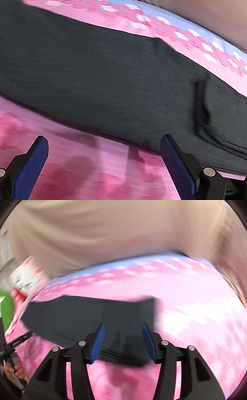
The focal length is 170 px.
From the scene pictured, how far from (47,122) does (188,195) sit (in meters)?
0.137

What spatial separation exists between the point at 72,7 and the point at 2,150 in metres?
0.324

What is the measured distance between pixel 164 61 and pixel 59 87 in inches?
6.95

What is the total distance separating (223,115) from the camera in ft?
0.763

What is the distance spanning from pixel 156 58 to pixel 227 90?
5.98 inches

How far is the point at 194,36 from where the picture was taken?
439mm

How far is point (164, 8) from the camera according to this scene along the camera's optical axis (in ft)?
1.606

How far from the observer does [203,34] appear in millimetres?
473

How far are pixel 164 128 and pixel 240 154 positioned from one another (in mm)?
142

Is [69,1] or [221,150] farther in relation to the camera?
[69,1]

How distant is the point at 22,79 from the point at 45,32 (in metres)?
0.095

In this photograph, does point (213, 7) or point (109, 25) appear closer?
point (109, 25)

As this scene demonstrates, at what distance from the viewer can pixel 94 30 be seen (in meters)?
0.254

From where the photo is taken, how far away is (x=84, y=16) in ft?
1.006

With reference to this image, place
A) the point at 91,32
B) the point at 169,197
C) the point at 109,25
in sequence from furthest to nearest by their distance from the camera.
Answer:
the point at 109,25, the point at 91,32, the point at 169,197

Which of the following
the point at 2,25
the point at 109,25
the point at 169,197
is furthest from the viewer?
the point at 109,25

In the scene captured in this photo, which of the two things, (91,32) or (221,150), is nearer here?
(221,150)

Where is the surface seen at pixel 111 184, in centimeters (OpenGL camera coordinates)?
(-0.9, -7.5, -13.8)

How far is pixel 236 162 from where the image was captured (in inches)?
7.51

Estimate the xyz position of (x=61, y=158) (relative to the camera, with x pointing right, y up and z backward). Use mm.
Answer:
(-54, -53, -137)

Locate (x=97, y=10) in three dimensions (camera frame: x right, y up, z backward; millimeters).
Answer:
(-56, 204, -344)

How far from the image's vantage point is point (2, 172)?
0.064m

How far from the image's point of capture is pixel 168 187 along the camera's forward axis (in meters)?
0.151
